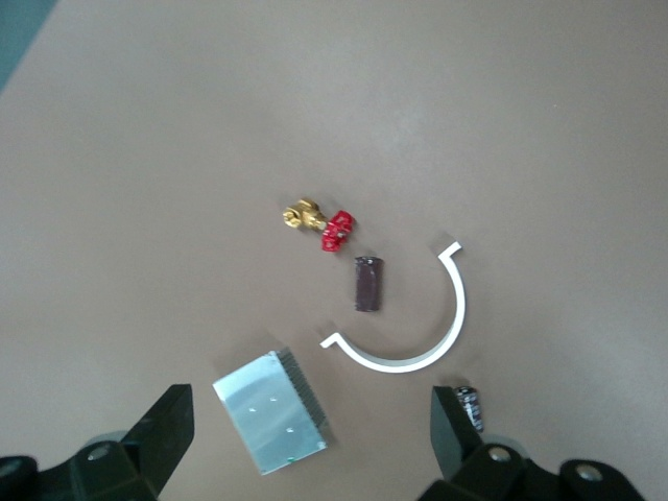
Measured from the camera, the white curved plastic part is 45.1 cm away.
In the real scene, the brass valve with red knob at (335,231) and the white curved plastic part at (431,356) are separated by 17.6 cm, point to point.
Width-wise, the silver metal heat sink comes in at 10.6 cm.
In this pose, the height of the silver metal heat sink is 3.8 cm.
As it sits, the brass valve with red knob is 4.6 cm tall.
